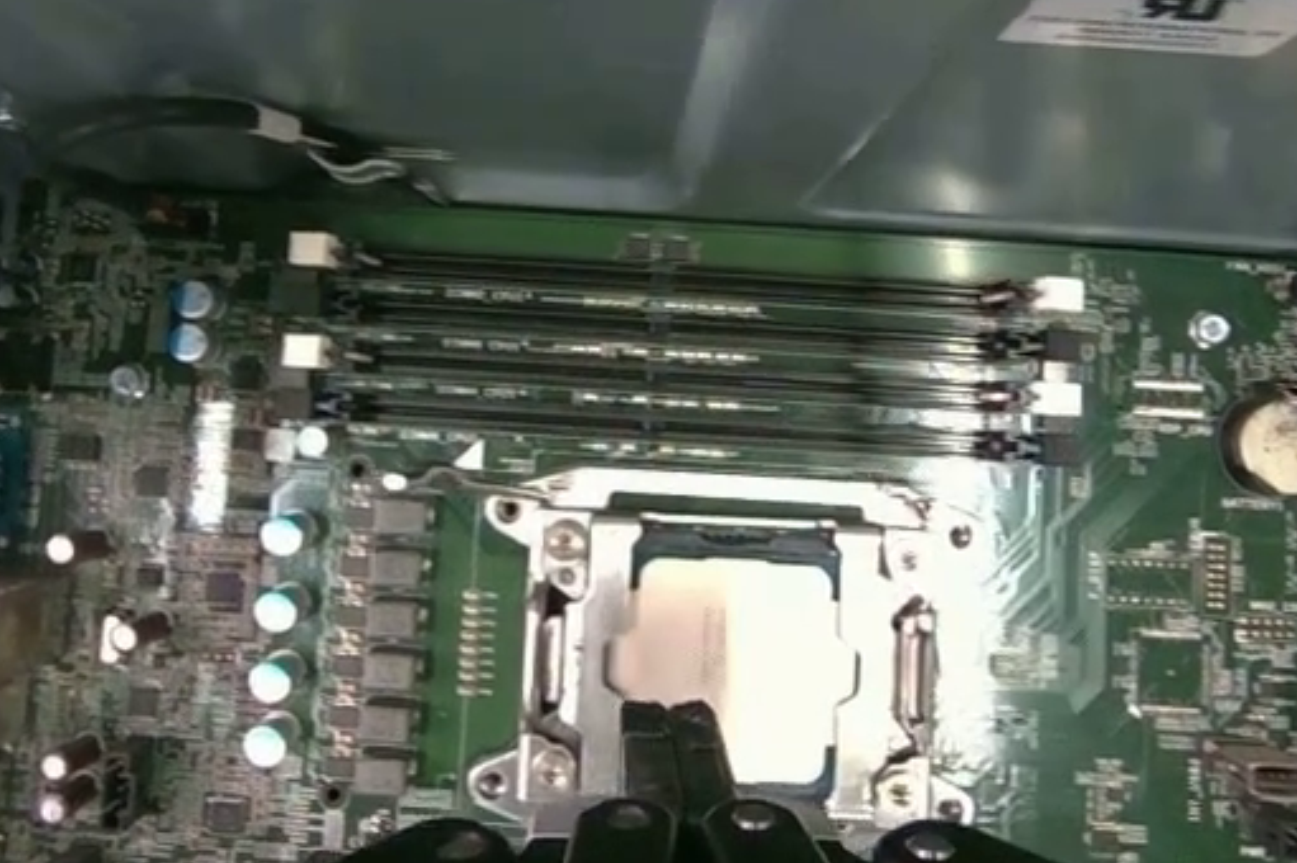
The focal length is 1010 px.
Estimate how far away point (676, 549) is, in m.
0.202
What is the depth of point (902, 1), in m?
0.107
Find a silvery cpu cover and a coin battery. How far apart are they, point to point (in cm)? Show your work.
Silvery cpu cover: pixel (904, 666), depth ≈ 20.1 cm
Coin battery: pixel (1280, 442), depth ≈ 20.6 cm
Gap in the image plane ≈ 9.1 cm
Depth gap = 20.6 − 20.1 = 0.5 cm
Straight-line distance = √(gap in the image plane² + depth gap²) = √(9.1² + 0.5²) = 9.1 cm
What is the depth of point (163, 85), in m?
0.154
